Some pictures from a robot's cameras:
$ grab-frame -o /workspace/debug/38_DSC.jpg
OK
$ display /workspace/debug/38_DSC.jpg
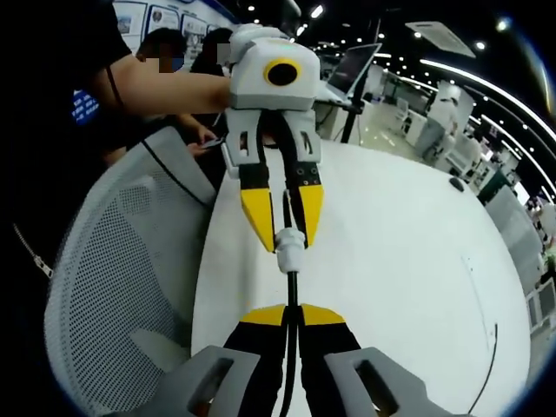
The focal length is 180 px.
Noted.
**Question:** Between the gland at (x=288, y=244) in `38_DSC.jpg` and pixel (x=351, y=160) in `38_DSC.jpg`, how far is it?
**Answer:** Around 0.468 meters

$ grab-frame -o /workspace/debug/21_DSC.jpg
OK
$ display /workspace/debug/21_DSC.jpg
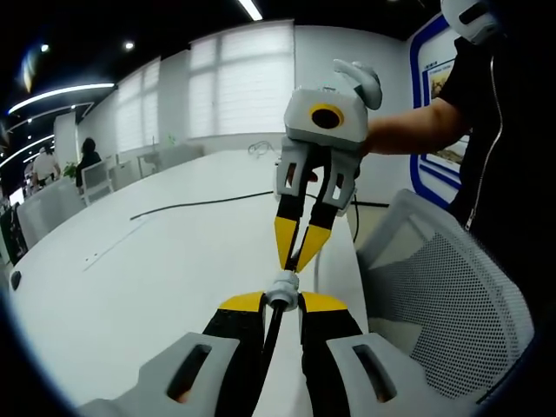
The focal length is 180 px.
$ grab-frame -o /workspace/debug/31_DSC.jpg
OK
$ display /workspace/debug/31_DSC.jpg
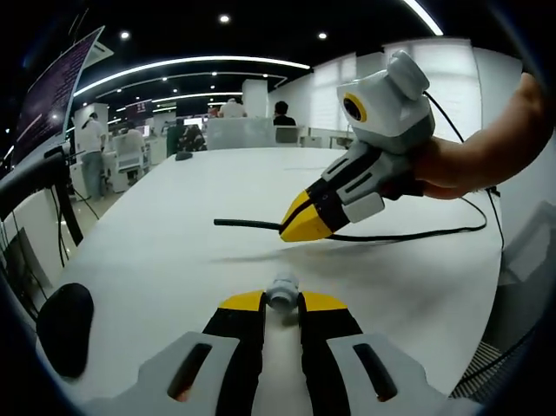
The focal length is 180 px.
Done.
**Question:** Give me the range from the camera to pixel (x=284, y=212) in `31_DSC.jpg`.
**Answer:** Around 0.286 meters

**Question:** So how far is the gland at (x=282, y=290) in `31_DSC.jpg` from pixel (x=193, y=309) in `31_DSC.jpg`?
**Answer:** Around 0.076 meters

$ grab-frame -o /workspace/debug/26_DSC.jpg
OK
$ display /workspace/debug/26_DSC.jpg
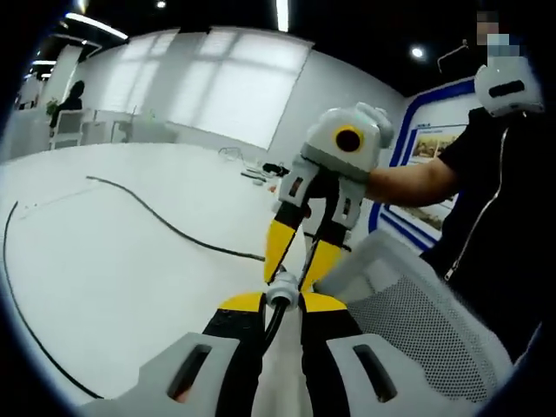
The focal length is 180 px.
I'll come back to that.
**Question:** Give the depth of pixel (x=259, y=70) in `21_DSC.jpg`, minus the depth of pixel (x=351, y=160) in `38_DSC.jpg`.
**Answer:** 1.434 meters

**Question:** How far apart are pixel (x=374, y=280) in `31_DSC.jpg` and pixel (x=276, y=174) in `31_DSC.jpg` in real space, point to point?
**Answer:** Around 0.396 meters

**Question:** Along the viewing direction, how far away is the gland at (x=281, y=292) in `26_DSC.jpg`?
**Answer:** Around 0.116 meters

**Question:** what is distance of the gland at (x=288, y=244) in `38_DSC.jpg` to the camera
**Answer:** Around 0.125 meters

